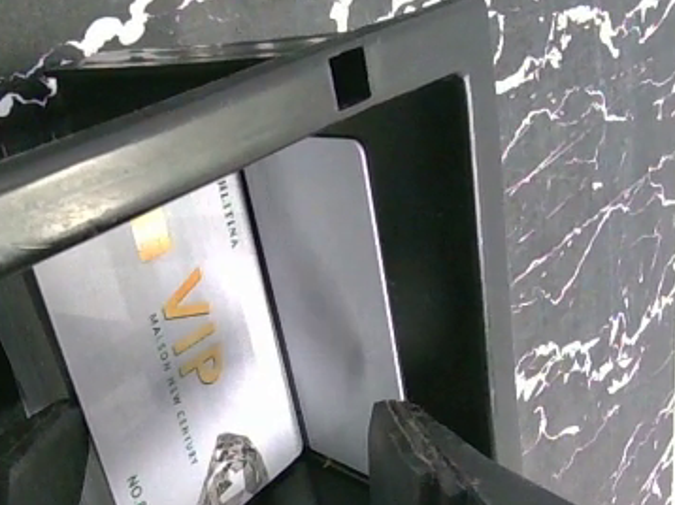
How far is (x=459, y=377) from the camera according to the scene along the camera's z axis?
148 mm

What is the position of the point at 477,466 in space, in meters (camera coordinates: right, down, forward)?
(0.019, 0.030, 0.103)

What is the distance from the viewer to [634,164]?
36.2 centimetres

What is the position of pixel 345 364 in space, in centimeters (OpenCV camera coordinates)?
(0.2, 2.6, 16.9)

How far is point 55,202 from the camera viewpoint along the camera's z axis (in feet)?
0.238

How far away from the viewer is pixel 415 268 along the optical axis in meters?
0.143

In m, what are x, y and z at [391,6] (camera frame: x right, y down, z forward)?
(0.015, -0.070, 0.224)

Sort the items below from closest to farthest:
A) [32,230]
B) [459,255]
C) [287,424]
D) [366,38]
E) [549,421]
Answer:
[32,230], [366,38], [459,255], [287,424], [549,421]

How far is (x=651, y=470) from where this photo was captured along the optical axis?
1.500 feet

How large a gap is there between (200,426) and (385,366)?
4.5 cm

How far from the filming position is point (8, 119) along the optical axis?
14.5 centimetres

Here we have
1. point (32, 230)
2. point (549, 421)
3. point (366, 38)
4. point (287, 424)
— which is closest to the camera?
point (32, 230)

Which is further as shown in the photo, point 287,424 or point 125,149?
point 287,424

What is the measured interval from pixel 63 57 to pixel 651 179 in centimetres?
30.8

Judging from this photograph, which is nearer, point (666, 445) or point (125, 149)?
point (125, 149)

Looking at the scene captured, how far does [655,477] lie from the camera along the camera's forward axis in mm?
466

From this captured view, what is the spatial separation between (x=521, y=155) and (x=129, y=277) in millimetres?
183

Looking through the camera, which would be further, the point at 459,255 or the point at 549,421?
the point at 549,421

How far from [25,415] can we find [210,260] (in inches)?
2.08

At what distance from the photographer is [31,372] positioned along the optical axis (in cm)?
14.4

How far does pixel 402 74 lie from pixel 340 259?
0.179ft

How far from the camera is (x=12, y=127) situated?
0.146 metres

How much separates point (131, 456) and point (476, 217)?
86mm
